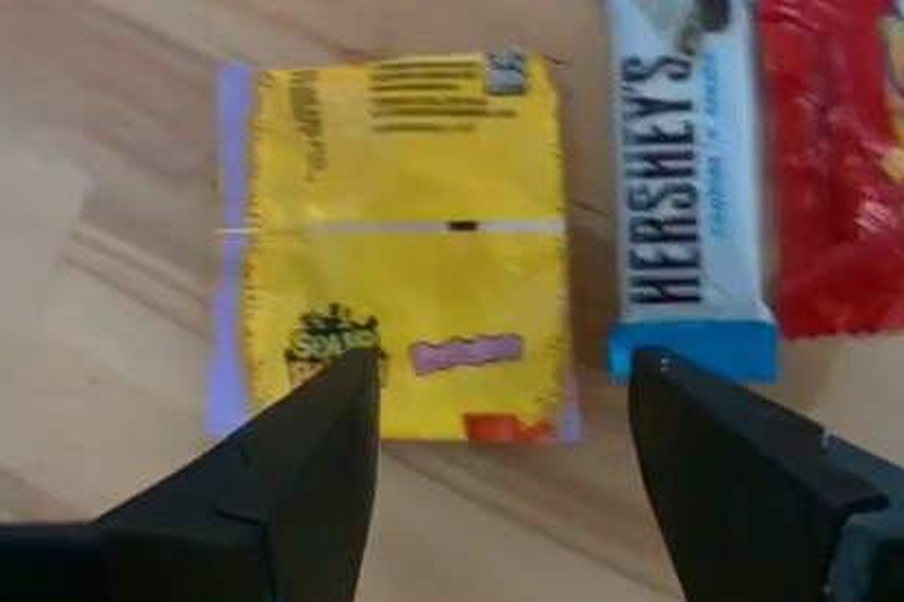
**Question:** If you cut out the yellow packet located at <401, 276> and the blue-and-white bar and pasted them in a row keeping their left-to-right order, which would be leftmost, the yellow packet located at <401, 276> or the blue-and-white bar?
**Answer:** the yellow packet

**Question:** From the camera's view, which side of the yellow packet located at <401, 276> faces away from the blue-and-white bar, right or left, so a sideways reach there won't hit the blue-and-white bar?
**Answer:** left

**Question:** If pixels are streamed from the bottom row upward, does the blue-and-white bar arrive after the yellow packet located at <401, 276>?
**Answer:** yes

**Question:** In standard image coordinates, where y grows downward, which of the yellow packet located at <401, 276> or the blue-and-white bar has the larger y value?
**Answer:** the yellow packet

